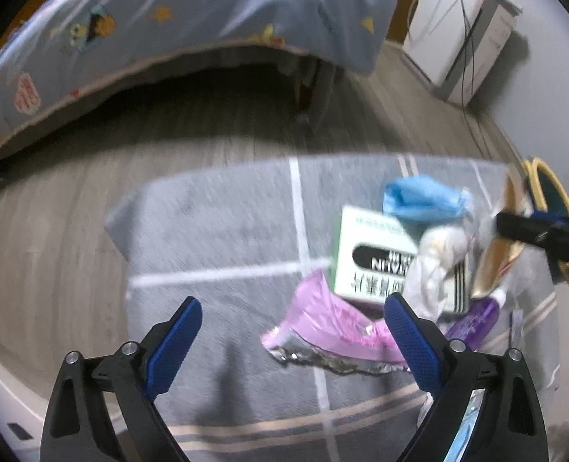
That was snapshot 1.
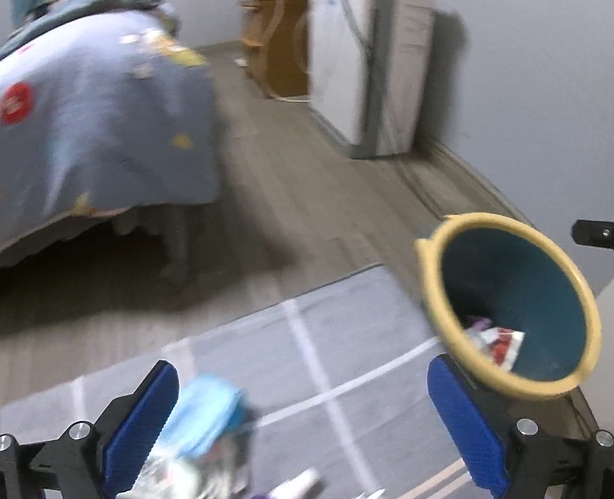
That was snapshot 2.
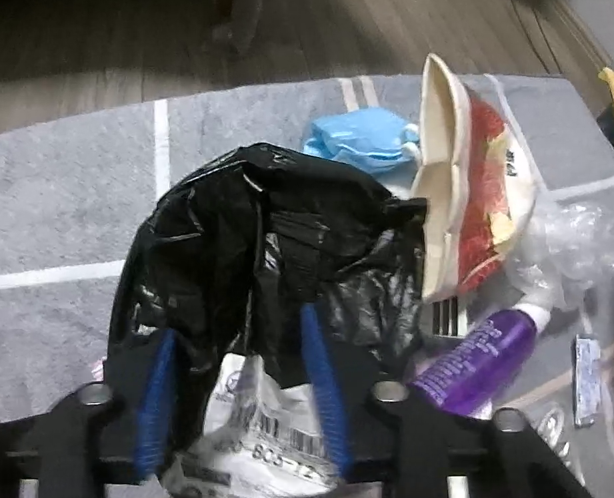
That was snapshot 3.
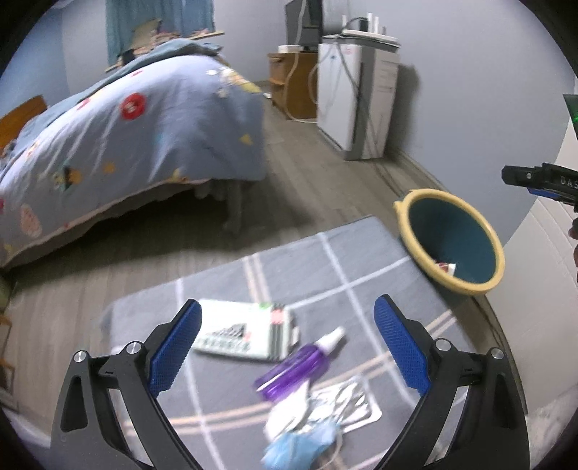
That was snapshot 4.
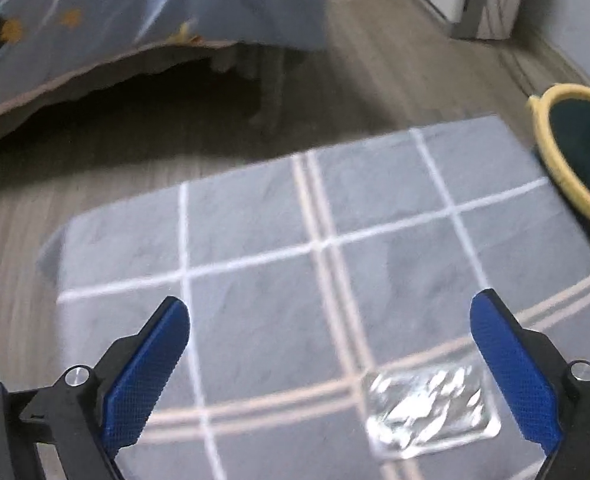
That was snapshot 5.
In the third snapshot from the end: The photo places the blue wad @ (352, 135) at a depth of 0.185 meters.
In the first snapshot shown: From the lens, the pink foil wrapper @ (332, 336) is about 0.130 meters away.
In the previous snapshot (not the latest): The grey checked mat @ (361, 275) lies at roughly 0.327 meters from the camera.
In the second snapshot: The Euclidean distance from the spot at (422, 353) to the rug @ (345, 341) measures 0.078 meters.
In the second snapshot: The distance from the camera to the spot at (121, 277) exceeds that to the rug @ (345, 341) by 0.339 meters.
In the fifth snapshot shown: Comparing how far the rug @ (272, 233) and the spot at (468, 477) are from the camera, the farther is the rug @ (272, 233).
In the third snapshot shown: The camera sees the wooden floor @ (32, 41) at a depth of 0.485 meters.
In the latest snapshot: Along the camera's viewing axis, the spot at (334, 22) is 0.934 meters out.
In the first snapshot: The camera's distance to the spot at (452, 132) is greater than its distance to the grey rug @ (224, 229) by 0.447 meters.
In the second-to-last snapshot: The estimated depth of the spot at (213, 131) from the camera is 0.478 meters.
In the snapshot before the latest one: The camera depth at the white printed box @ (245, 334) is 0.255 meters.
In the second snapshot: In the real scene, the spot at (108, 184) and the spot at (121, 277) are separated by 0.286 meters, point to point.
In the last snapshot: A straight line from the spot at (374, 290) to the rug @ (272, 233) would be 0.102 meters long.
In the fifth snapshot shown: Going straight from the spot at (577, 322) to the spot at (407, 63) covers 0.772 meters.
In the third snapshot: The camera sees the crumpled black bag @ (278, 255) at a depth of 0.128 meters.
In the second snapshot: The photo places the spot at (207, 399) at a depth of 0.226 meters.
